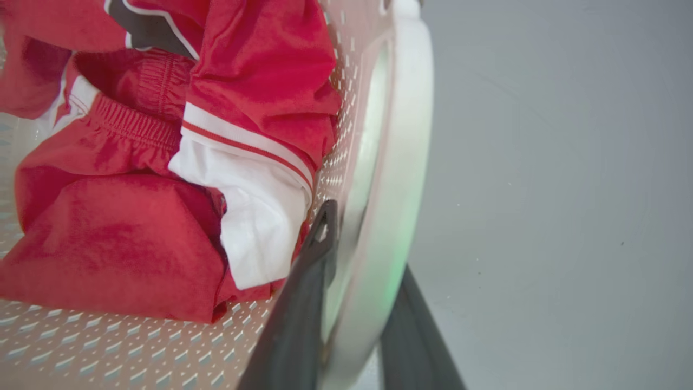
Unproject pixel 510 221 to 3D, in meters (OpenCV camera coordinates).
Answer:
(0.157, 0.027, 0.251)

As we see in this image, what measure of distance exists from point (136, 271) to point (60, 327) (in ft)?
0.176

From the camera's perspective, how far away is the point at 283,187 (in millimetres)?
166

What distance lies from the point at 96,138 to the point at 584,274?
420 mm

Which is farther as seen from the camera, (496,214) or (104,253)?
(496,214)

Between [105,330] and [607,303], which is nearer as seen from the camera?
[105,330]

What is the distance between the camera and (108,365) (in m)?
0.136

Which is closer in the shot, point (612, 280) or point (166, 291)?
point (166, 291)

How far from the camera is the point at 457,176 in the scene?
9.89 inches

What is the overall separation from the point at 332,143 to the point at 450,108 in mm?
141

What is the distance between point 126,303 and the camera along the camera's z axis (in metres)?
0.158

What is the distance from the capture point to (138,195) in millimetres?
170

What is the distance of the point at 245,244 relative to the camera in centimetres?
16.3

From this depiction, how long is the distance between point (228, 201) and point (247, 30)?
9.5 centimetres

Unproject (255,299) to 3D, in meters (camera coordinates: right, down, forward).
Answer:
(-0.062, 0.075, 0.186)

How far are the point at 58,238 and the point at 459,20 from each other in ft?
1.188

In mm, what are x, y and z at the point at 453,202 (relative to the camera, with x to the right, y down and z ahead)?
(103, 9, 250)

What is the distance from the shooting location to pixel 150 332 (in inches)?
6.28

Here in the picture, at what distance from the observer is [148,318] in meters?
0.166

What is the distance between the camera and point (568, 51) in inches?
10.08

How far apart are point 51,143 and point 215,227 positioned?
0.382 ft
